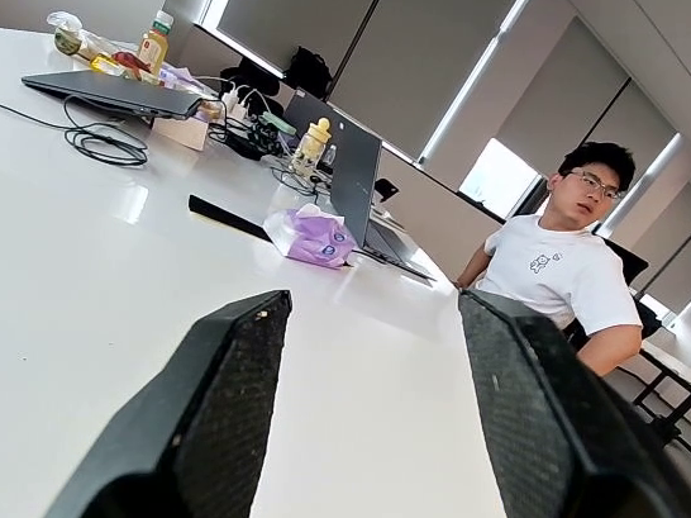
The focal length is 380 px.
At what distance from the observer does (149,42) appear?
106.1 centimetres

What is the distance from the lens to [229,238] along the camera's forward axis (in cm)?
54.4

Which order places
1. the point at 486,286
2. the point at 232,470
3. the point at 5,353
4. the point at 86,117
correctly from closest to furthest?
1. the point at 232,470
2. the point at 5,353
3. the point at 86,117
4. the point at 486,286

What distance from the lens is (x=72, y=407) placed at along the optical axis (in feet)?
0.744

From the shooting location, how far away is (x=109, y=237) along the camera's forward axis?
394mm

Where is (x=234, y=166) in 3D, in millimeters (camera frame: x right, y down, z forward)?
(-251, -209, 900)

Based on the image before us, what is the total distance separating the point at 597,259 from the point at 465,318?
45.41 inches

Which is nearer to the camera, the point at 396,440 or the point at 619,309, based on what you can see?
the point at 396,440

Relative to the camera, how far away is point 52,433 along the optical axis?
0.684 feet

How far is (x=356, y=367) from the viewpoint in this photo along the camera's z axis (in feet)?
1.395

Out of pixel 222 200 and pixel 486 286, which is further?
pixel 486 286

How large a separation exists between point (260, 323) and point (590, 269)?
117.5 centimetres

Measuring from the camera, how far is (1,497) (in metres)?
0.173

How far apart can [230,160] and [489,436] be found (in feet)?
3.096

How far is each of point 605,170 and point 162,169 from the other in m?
1.076

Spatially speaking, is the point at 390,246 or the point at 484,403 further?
the point at 390,246

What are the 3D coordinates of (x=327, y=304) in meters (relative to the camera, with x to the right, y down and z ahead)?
(-0.025, 0.064, 0.529)

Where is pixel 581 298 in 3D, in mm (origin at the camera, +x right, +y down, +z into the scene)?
(644, 107, 1014)

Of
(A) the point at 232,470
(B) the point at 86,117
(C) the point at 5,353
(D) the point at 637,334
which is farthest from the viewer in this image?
(D) the point at 637,334

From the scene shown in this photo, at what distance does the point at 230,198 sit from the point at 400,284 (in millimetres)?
377

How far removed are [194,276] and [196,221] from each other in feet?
0.486

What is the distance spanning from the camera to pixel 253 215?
0.682 m

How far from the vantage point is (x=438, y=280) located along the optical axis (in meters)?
1.010
